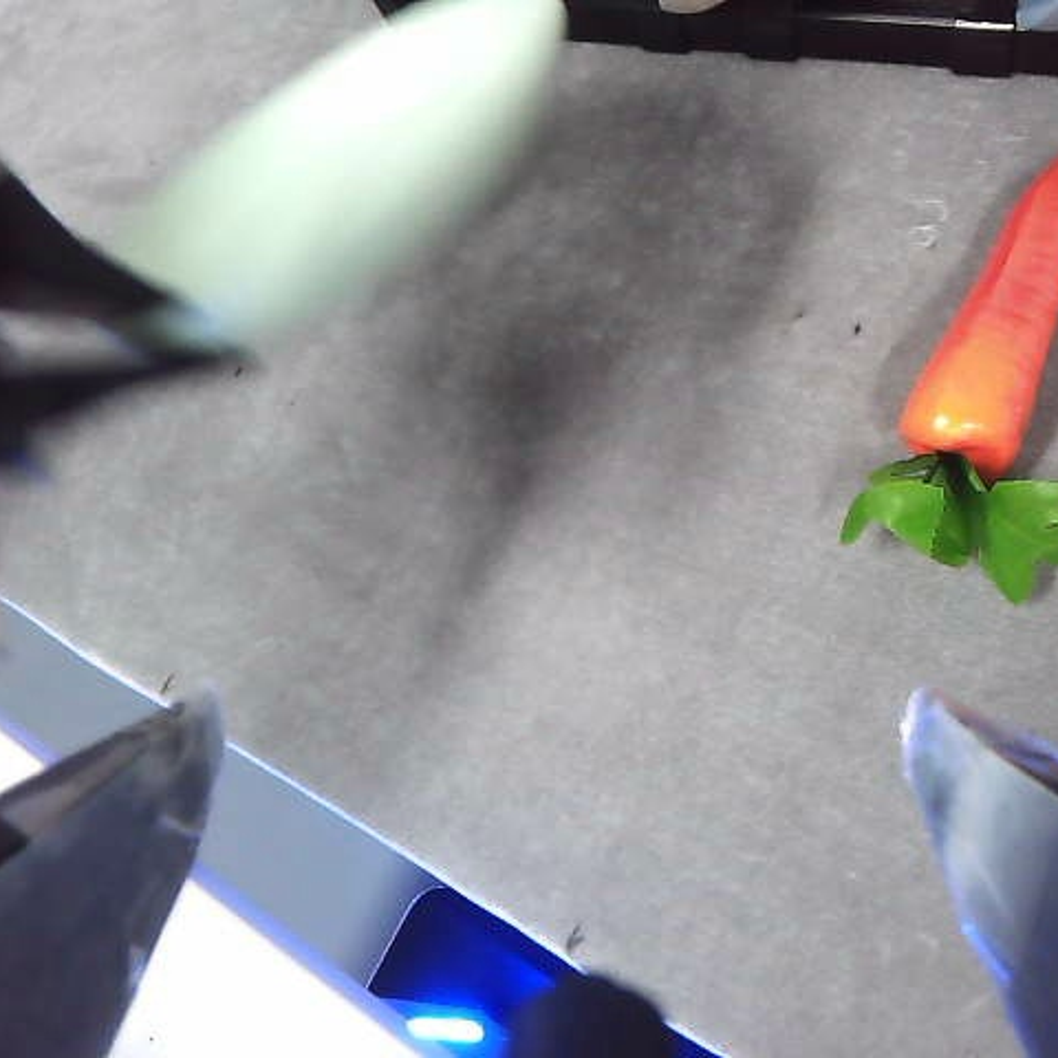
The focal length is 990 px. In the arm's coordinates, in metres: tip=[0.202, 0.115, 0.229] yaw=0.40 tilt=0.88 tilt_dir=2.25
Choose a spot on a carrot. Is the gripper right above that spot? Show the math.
Carrot: at (968, 406)
Where the gripper would land: (783, 897)
Gap right in the image ≈ 0.079 m
Gap up in the image ≈ 0.144 m
Image right, in the arm's axes = (cos(yaw), sin(yaw)) = (cos(0.40), sin(0.40)) = (0.921, 0.389)
Image up, in the arm's axes = (-sin(yaw), cos(yaw)) = (-0.389, 0.921)
Move = gap right * image right + gap up * image up = 0.079 * (0.921, 0.389) + 0.144 * (-0.389, 0.921) = (0.017, 0.163) m
Target = tip + move = (0.202, 0.115) + (0.017, 0.163) = (0.219, 0.278) m
Length of the move = sqrt(0.017^2 + 0.163^2) = 0.164 m
Lined up (within 0.02 m)? 0.164 >= 0.02, so no
